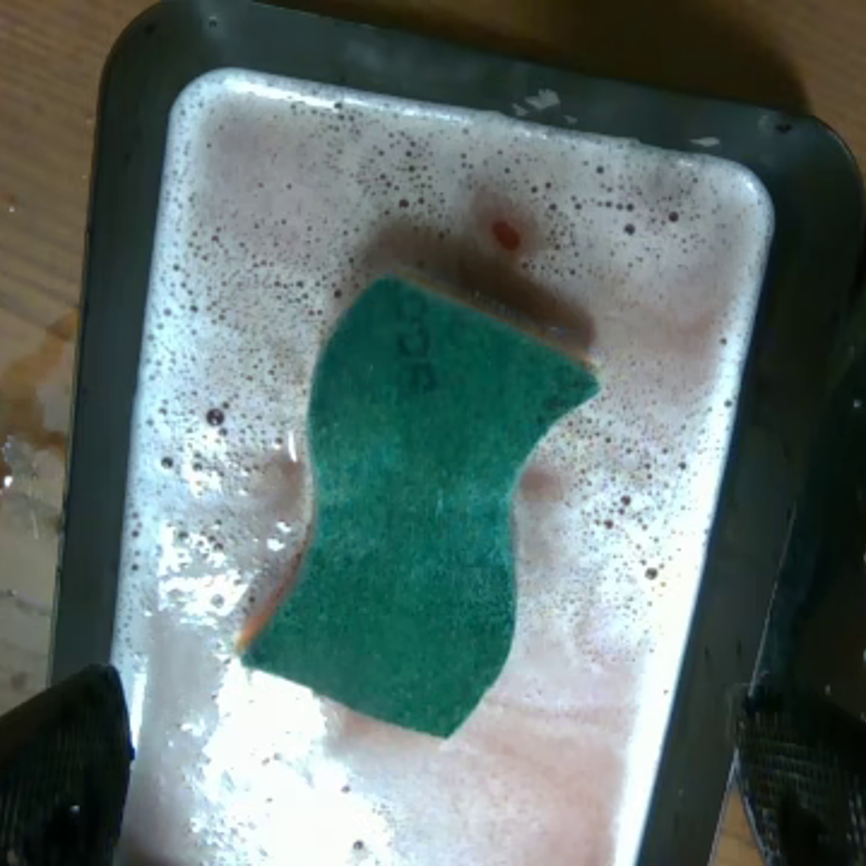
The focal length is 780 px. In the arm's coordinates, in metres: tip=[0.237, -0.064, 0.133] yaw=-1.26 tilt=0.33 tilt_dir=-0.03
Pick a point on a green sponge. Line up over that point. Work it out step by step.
Green sponge: at (419, 508)
Where the gripper would land: (382, 495)
Gap right in the image ≈ 0.010 m
Gap up in the image ≈ -0.003 m
Image right, in the arm's axes = (cos(yaw), sin(yaw)) = (cos(-1.26), sin(-1.26)) = (0.306, -0.952)
Image up, in the arm's axes = (-sin(yaw), cos(yaw)) = (0.952, 0.306)
Move = gap right * image right + gap up * image up = 0.010 * (0.306, -0.952) + (-0.003) * (0.952, 0.306) = (0.000, -0.010) m
New position = tip + move = (0.237, -0.064) + (0.000, -0.010) = (0.237, -0.074) m
Length of the move = sqrt(0.000^2 + (-0.010)^2) = 0.010 m
Lined up before the move (within 0.02 m)? 0.010 < 0.02, so yes
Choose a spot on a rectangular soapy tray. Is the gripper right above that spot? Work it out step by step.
Rectangular soapy tray: at (121, 434)
Where the gripper would land: (382, 495)
Gap right in the image ≈ -0.072 m
Gap up in the image ≈ 0.015 m
Image right, in the arm's axes = (cos(yaw), sin(yaw)) = (cos(-1.26), sin(-1.26)) = (0.306, -0.952)
Image up, in the arm's axes = (-sin(yaw), cos(yaw)) = (0.952, 0.306)
Move = gap right * image right + gap up * image up = -0.072 * (0.306, -0.952) + 0.015 * (0.952, 0.306) = (-0.008, 0.073) m
New position = tip + move = (0.237, -0.064) + (-0.008, 0.073) = (0.229, 0.009) m
Length of the move = sqrt((-0.008)^2 + 0.073^2) = 0.073 m
Lined up (within 0.02 m)? 0.073 >= 0.02, so no
